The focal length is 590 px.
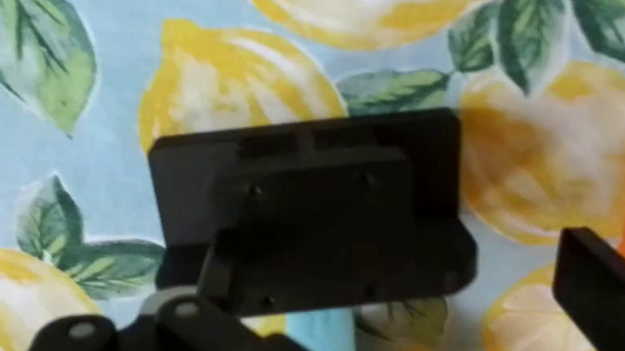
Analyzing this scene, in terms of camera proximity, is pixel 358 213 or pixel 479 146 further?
pixel 479 146

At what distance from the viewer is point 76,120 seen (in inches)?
7.22

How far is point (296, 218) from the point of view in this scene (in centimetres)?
16.1

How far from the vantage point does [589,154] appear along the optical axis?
0.207 metres

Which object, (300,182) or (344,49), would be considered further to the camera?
(344,49)

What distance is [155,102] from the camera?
18.2cm

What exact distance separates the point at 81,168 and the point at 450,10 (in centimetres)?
12.8

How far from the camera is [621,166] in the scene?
210mm

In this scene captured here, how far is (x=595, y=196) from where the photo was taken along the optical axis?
0.216 m

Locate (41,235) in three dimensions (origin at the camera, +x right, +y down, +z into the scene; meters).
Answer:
(-0.095, 0.021, 0.203)

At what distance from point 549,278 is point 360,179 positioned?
0.380 feet

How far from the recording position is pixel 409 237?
0.551 ft

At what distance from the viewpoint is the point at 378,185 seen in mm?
160

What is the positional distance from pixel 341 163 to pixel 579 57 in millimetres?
90

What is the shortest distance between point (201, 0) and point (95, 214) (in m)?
0.084

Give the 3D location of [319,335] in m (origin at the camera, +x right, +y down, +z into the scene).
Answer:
(0.002, 0.060, 0.220)

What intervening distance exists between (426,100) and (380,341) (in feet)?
0.350

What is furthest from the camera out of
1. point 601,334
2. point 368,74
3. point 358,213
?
point 368,74

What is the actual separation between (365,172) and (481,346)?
0.425 feet

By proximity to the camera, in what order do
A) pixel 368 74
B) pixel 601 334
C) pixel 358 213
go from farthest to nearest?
pixel 368 74, pixel 358 213, pixel 601 334

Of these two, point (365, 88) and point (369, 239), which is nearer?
point (369, 239)

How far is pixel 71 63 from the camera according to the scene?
0.174 metres

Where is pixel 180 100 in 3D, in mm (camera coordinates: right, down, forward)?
(-42, -24, 183)
